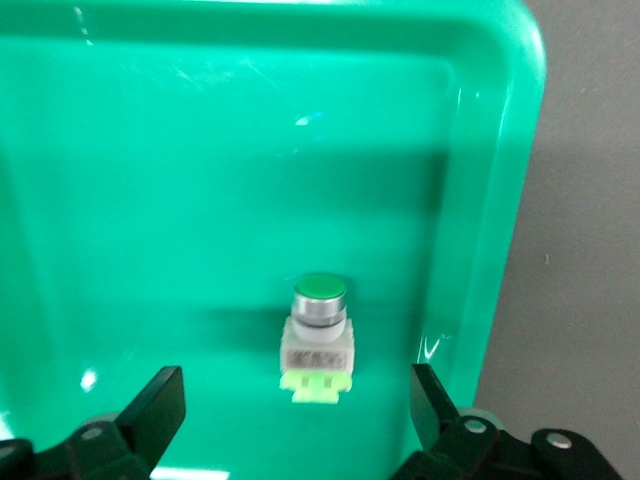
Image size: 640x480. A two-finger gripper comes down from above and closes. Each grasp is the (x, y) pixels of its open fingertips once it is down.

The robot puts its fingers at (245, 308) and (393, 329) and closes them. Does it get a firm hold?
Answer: Yes

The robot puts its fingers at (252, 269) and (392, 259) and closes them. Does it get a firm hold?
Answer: No

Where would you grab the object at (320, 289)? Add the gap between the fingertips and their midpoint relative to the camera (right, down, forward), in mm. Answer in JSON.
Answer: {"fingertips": [[264, 328], [371, 329]], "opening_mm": 59, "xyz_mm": [-3, 47, 212]}

